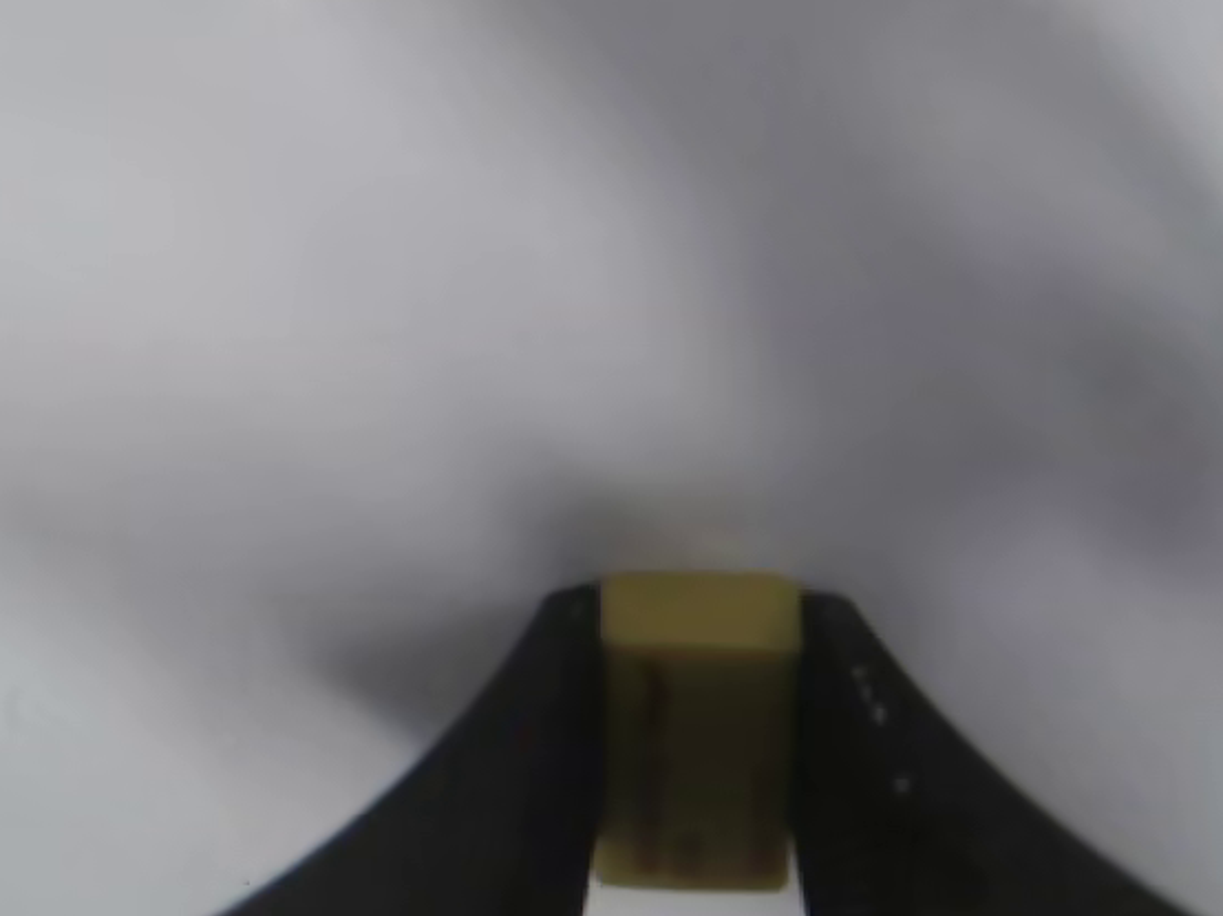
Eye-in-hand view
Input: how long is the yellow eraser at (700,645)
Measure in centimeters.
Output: 3.4
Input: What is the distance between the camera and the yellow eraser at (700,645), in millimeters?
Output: 110
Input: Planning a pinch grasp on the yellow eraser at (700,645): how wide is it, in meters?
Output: 0.019
